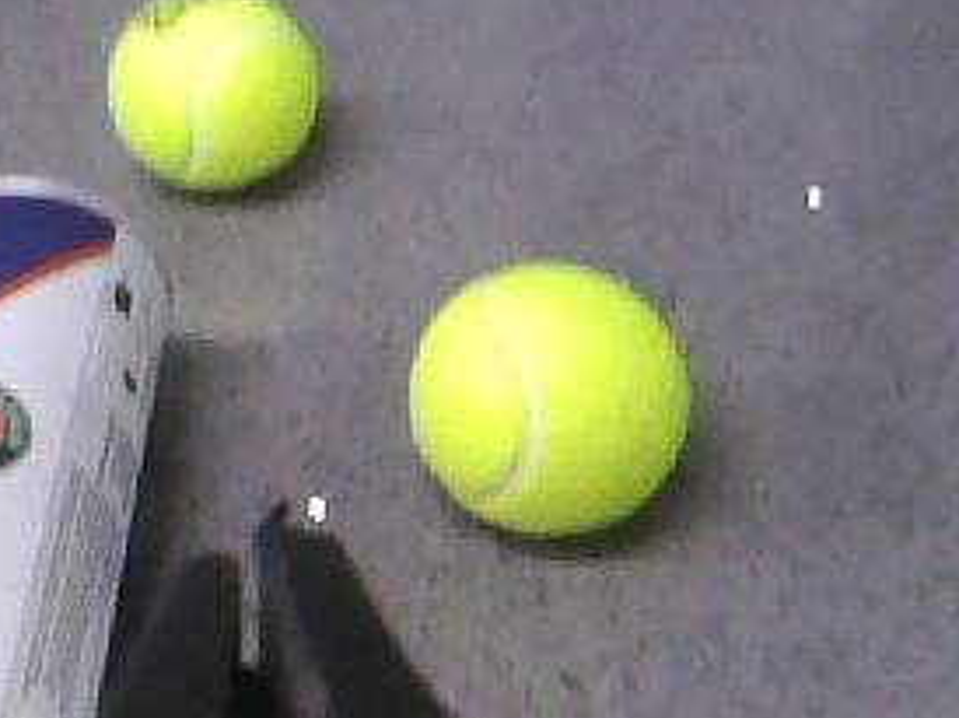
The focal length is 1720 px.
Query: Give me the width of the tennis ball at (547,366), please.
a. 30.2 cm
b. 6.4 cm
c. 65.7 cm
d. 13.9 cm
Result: b
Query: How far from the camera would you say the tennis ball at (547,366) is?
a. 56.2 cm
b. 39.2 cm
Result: b
